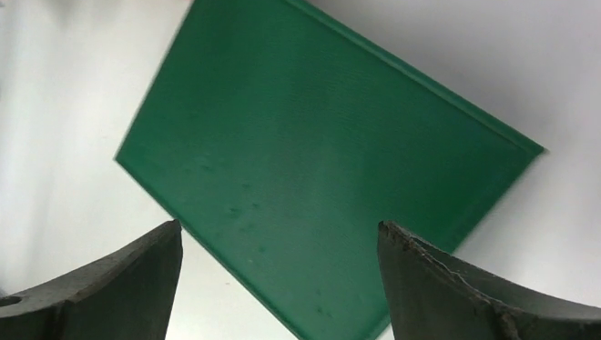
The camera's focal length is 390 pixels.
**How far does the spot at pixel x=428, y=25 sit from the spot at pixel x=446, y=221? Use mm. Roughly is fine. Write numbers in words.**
One hundred fifty-six millimetres

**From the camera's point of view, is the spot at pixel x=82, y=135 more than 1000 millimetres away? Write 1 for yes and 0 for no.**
0

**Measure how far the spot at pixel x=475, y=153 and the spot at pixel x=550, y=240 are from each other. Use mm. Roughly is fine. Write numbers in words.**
One hundred fifteen millimetres

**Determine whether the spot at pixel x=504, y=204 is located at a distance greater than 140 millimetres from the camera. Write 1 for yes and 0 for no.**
1

